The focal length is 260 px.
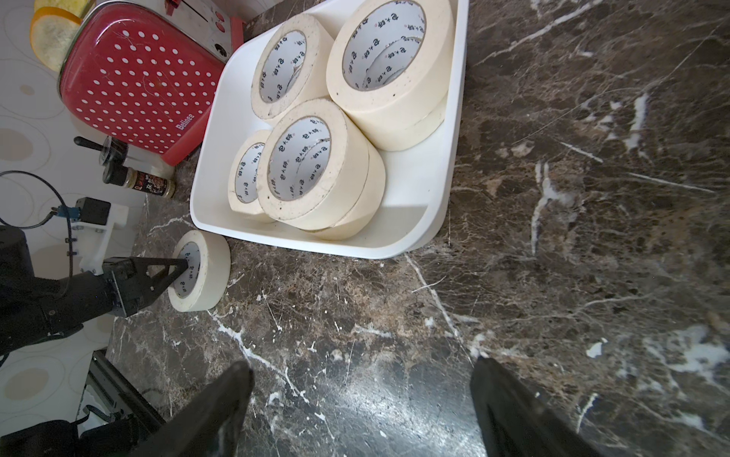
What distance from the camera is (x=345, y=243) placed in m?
0.28

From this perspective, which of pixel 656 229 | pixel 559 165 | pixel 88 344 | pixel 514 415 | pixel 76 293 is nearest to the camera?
pixel 514 415

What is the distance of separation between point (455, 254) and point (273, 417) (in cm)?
27.4

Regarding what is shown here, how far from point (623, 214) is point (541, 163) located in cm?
6.3

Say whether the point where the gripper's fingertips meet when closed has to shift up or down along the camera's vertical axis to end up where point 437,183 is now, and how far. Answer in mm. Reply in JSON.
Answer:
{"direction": "up", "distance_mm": 78}

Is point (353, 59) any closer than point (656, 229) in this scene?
No

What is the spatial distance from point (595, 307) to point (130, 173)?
27.66 inches

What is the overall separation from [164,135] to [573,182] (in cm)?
61.6

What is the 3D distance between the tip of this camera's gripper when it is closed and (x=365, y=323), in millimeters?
171

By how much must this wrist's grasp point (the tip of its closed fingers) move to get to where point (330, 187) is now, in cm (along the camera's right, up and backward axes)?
(-2.8, 8.1, -11.6)

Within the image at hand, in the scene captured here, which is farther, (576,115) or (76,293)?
(76,293)

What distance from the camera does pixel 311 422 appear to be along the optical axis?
0.27 meters

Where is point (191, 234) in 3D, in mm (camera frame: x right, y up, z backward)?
(-274, -11, -407)

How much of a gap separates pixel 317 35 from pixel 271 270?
26.4 cm

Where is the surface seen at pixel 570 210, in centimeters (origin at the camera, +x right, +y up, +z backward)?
(15.7, 1.1, -19.3)

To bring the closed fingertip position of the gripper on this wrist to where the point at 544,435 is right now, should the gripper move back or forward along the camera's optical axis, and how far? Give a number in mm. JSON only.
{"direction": "back", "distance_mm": 34}

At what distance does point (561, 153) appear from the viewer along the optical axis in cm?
20.3

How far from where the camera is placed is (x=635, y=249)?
17.1cm

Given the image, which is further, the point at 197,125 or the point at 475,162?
the point at 197,125

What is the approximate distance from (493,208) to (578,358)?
11.4 cm

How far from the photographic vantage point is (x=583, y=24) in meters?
0.21

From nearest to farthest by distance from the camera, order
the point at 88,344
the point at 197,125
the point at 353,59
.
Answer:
the point at 353,59, the point at 197,125, the point at 88,344

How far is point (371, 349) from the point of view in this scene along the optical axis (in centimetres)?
25.3

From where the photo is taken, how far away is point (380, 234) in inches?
10.54

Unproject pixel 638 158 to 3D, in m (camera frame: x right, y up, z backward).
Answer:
(0.193, 0.045, -0.179)

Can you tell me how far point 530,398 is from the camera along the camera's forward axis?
74 millimetres

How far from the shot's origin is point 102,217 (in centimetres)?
34.1
